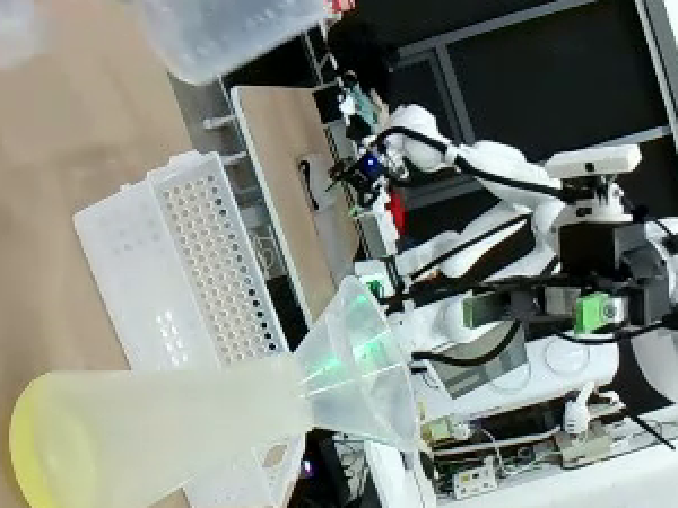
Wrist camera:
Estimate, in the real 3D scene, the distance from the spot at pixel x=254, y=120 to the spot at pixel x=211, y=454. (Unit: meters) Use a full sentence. As the crow flies, the spot at pixel x=254, y=120 to the spot at pixel x=211, y=454 is 1.52 metres.
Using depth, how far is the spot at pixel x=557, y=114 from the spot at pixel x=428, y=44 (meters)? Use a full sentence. The actual distance between the spot at pixel x=557, y=114 and the spot at pixel x=428, y=44 is close to 0.76 metres.
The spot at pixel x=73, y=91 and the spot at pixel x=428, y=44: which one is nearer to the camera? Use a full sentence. Of the spot at pixel x=428, y=44 and the spot at pixel x=73, y=91, the one nearer the lens is the spot at pixel x=73, y=91.
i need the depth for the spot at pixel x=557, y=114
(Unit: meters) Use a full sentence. The range from the camera to the spot at pixel x=557, y=114 is 4.15 metres.
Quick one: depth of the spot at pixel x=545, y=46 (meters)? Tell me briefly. The depth of the spot at pixel x=545, y=46 is 4.08 metres.
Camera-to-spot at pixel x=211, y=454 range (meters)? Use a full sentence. The distance from the camera to the spot at pixel x=211, y=454 is 0.43 metres.
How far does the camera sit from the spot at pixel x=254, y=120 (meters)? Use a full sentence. The spot at pixel x=254, y=120 lies at roughly 1.88 metres from the camera.
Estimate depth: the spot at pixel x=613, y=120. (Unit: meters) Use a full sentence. The depth at the spot at pixel x=613, y=120 is 4.10 metres.
